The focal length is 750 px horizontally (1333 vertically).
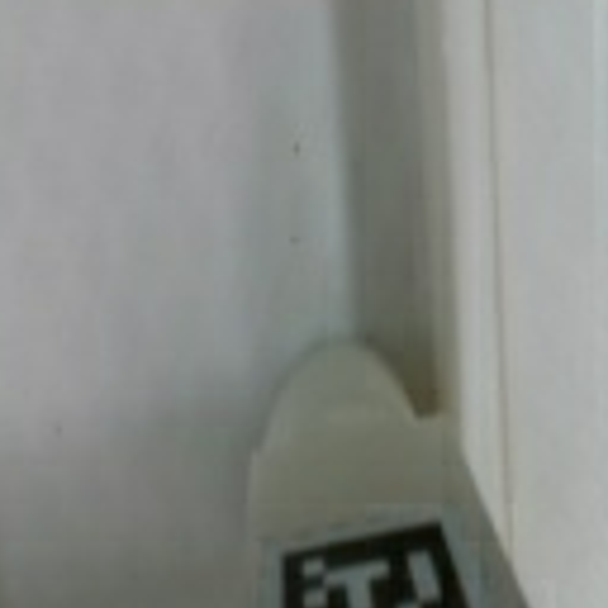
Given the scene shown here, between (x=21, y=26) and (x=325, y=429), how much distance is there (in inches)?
2.63

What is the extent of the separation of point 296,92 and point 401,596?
0.068m

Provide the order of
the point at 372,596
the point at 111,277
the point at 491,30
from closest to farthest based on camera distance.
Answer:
the point at 372,596
the point at 491,30
the point at 111,277

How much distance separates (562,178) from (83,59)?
0.082 m

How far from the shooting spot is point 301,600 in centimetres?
8.6

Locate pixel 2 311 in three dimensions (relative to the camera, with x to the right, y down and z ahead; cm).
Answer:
(-5.5, 0.1, 14.0)

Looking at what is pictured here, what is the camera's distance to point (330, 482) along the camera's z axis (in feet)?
0.342

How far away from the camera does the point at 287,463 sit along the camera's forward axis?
0.110 meters

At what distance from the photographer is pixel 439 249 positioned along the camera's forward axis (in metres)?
0.129

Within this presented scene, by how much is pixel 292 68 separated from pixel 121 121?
0.031 m

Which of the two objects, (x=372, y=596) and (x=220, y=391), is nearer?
(x=372, y=596)

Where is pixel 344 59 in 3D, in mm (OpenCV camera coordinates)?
(7, -25, 137)

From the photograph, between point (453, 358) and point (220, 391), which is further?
point (220, 391)

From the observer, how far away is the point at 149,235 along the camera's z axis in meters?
0.139

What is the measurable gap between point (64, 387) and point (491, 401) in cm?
7.8

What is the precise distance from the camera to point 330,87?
137 millimetres

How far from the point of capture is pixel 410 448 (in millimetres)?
108

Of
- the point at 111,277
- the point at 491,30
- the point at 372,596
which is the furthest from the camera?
the point at 111,277

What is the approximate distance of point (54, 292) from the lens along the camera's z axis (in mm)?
140

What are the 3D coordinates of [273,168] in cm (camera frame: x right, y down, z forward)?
(-0.6, -1.4, 13.8)

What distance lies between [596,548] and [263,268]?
0.065m

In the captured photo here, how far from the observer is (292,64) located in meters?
0.136
